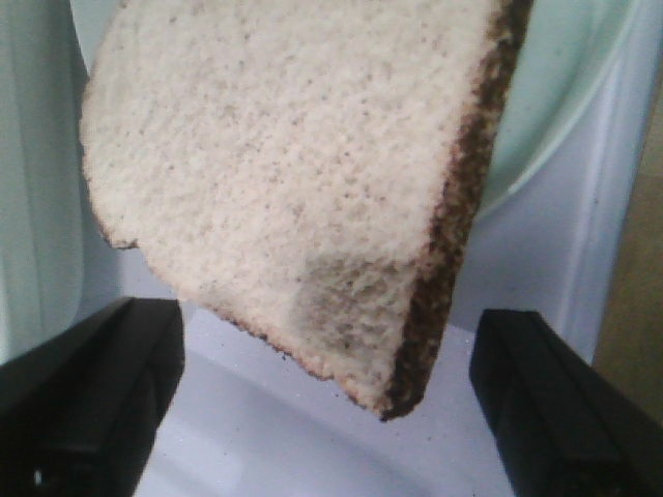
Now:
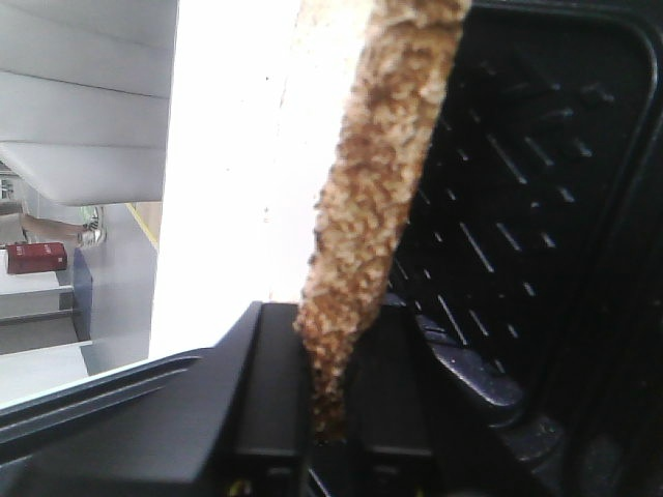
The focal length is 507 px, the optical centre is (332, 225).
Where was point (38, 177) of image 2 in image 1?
out of view
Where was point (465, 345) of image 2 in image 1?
out of view
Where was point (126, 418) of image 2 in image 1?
on the gripper
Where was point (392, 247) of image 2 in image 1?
moved
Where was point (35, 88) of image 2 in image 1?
out of view
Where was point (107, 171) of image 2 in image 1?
out of view
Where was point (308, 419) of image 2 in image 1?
on the gripper
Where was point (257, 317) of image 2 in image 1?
on the gripper
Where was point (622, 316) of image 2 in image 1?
out of view
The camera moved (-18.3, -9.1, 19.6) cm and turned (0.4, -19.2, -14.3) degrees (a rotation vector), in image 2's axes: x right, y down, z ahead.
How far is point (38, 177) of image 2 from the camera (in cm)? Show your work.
Match in image 1: out of view, so can't triangulate
Estimated depth ≈ 107.2 cm
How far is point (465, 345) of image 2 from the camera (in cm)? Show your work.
Match in image 1: out of view, so can't triangulate
Estimated depth ≈ 15.0 cm
